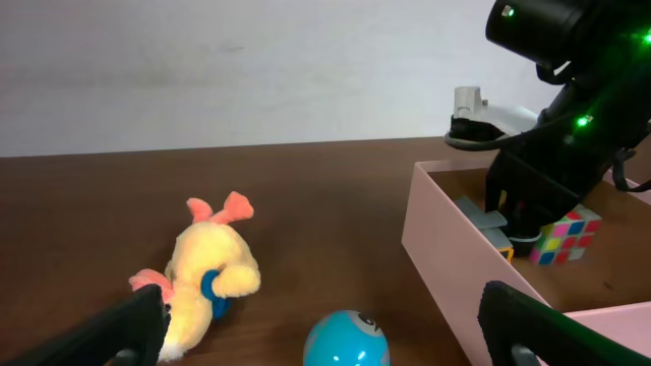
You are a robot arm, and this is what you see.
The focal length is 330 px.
> how far to the colour cube located at [564, 243] from the fingertips
(Unit: cm) Number only.
35.2
> To get my fingers lined up with the box located at [595, 288], which way and how far do I move sideways? (Unit: cm) Number only. Use signs: + is left.
-26.8
> Along the approach direction, how far is the box located at [595, 288] past the fingertips? (Unit: cm) Number only.
17.7
